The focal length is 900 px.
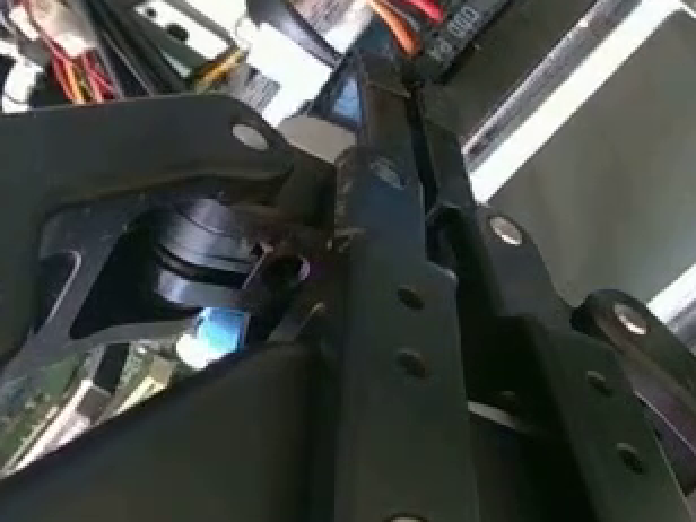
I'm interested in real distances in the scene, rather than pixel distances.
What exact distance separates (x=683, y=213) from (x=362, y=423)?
0.15 metres

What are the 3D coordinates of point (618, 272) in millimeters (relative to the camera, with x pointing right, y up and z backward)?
(66, -2, -223)

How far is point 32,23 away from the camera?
0.795 ft

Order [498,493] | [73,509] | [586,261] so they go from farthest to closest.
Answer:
[586,261] → [498,493] → [73,509]

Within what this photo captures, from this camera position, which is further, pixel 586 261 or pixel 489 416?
pixel 586 261

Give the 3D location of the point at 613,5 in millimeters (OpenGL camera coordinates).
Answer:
(46, 45, -154)

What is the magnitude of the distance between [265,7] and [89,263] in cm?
7.9

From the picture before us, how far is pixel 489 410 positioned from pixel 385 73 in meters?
0.07

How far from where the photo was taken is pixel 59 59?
0.819 feet

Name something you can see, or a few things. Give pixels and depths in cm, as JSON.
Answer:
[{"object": "black connector", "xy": [455, 37], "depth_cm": 15.1}]

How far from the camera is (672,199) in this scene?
0.21 metres

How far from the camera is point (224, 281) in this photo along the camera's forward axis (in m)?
0.11

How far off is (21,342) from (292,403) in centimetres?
2.4

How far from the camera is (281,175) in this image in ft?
0.36

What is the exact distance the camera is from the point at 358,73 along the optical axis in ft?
0.48

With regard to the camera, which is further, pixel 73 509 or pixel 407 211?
pixel 407 211

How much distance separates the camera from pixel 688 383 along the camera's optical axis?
111 mm

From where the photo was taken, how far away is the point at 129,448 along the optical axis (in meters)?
0.07
